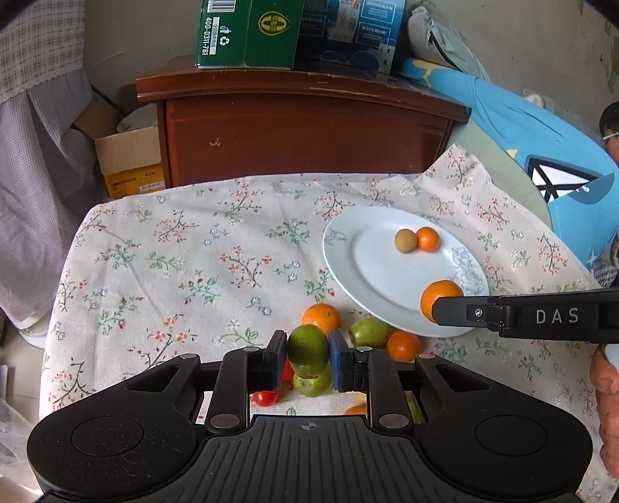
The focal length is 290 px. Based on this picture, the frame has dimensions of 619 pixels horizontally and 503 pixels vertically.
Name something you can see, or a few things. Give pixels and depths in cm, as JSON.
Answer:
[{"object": "green fruit", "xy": [307, 350], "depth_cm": 14.3}, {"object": "cardboard box", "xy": [129, 158], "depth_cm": 40.3}, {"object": "dark wooden cabinet", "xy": [302, 131], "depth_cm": 36.0}, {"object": "plate", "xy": [371, 279], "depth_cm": 29.1}, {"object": "blue cushion", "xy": [542, 147], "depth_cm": 27.4}]

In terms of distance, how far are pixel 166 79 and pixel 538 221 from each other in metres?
0.497

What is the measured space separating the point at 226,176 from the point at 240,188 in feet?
0.094

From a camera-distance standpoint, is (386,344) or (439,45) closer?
(386,344)

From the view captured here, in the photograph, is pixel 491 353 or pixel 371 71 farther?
pixel 371 71

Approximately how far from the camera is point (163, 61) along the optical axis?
0.505 meters

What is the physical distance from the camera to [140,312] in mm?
230

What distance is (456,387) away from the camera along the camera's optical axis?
7.9 cm

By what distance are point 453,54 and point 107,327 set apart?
2.207ft

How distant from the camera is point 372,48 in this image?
45.2cm

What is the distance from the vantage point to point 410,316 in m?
0.254

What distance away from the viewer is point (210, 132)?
320 millimetres

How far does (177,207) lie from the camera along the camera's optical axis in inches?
13.19

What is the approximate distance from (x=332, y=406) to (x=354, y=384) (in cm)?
11.3

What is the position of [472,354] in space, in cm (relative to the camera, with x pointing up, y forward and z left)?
(-8.8, 24.9, -16.5)

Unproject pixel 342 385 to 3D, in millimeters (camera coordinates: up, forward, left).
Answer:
(-46, 105, -13)

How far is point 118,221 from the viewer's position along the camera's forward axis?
30.1 centimetres

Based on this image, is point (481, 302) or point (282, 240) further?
point (282, 240)
